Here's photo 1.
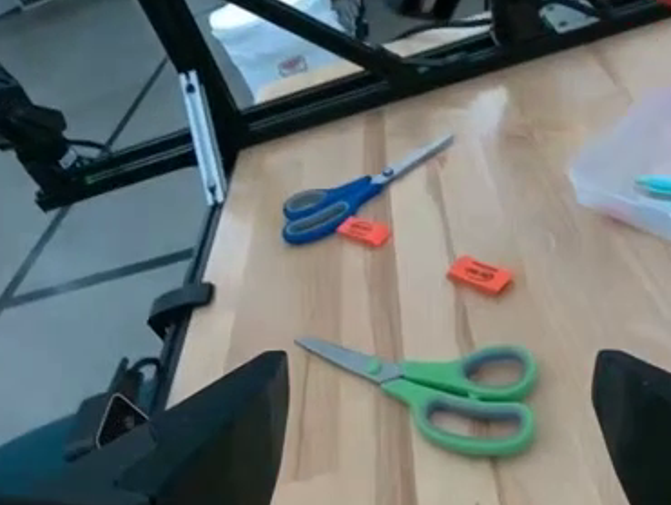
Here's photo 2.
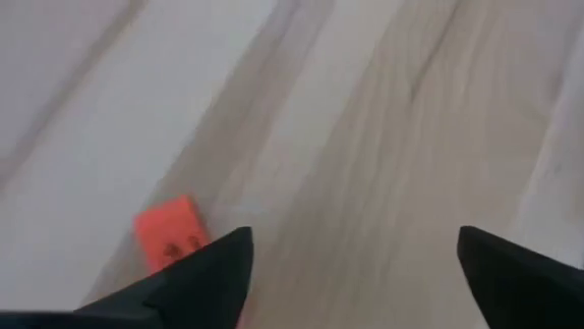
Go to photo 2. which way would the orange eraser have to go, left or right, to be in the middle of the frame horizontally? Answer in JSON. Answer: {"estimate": "right"}
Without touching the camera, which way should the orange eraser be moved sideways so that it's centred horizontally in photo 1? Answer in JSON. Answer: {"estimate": "left"}
